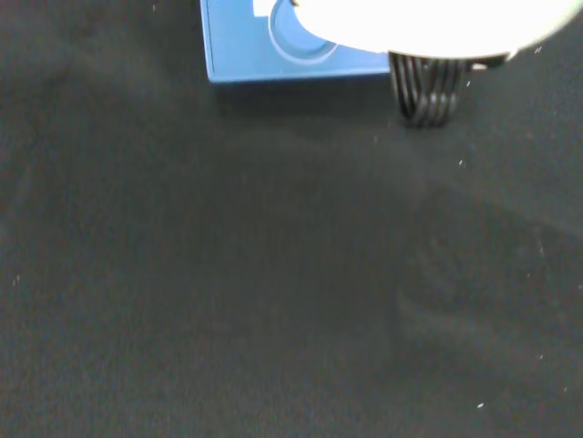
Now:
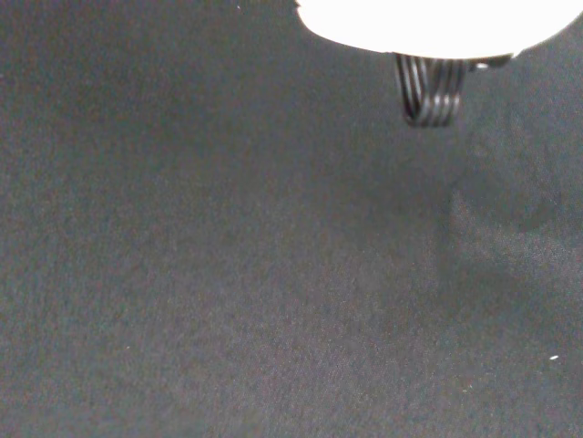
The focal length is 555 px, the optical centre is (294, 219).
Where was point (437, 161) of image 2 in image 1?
[384, 270]
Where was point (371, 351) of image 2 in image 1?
[350, 409]
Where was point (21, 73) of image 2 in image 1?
[101, 225]
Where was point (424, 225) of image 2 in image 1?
[379, 314]
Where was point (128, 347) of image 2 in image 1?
[173, 417]
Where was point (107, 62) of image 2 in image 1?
[160, 215]
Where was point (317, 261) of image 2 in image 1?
[307, 344]
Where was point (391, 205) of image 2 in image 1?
[355, 301]
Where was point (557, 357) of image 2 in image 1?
[483, 405]
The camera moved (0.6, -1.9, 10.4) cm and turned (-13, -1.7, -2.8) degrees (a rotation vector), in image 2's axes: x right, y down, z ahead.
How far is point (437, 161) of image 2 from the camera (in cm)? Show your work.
In image 1: (384, 270)
Lens distortion: small
With the camera's turn undone = (384, 270) rotated by (13, 1.7, 2.8) degrees = (402, 148)
Parallax in x = 402 - 437 = -35 px
Pixels from centre = 402 - 294 = 108 px
Depth = (focal length · move right - pixels from centre · move ahead) / parallax = (555 · 0.6 - 108 · 10.4) / (-35) = (333 - 1123.2) / (-35) = -790.2 / (-35) = 22.6 cm
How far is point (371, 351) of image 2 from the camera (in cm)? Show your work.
In image 1: (350, 409)
Lens distortion: small
With the camera's turn undone = (350, 409) rotated by (13, 1.7, 2.8) degrees = (358, 279)
Parallax in y = 279 - 351 = -72 px
Pixels from centre = 279 - 219 = 60 px
Depth = (focal length · move down - pixels from centre · move ahead) / parallax = (555 · (-1.9) - 60 · 10.4) / (-72) = (-1054.5 - 624) / (-72) = -1678.5 / (-72) = 23.3 cm
